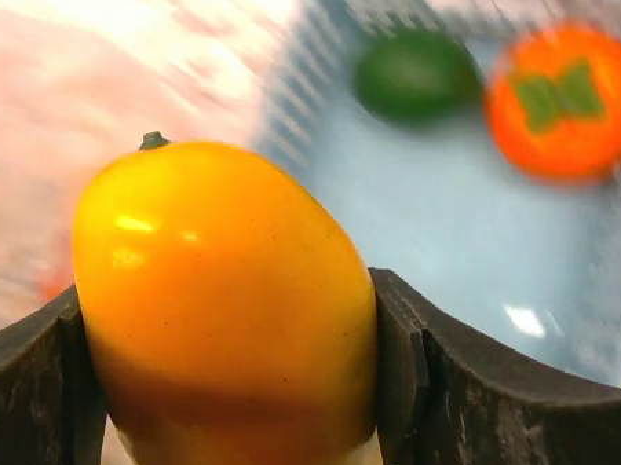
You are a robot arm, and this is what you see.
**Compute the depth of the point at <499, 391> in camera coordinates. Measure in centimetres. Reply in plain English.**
Looks like 6.8 centimeters.

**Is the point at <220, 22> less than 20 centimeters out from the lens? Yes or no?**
No

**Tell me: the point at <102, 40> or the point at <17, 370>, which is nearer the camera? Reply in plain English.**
The point at <17, 370> is in front.

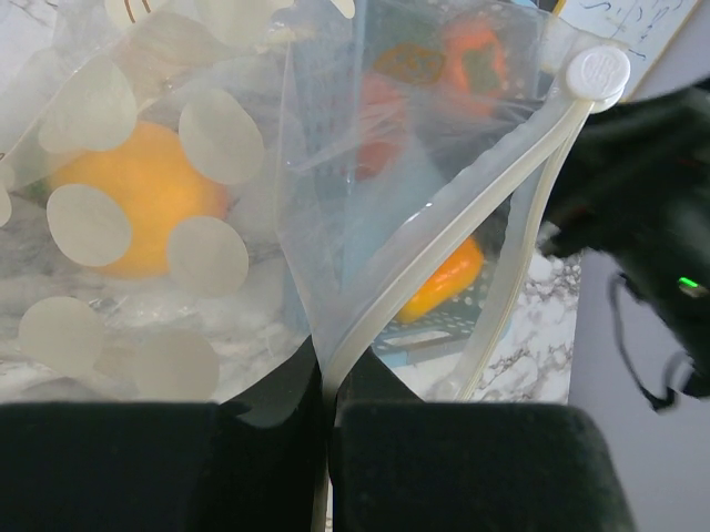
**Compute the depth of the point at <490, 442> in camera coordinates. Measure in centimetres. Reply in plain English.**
Looks like 3.2 centimeters.

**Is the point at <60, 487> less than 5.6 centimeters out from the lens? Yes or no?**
Yes

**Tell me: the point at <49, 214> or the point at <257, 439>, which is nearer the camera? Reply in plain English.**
The point at <257, 439> is in front.

